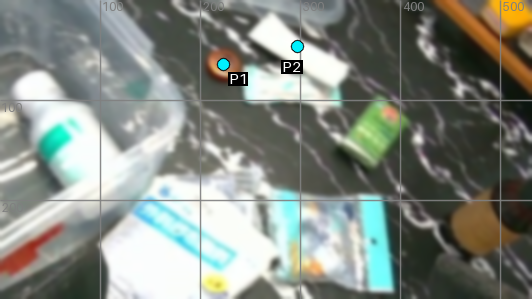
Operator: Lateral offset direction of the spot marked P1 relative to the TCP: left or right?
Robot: Left.
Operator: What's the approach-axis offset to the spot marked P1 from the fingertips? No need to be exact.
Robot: That'd be 30 cm.
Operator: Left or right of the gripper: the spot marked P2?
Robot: The spot marked P2? right.
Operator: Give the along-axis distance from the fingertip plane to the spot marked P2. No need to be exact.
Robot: 33 cm.
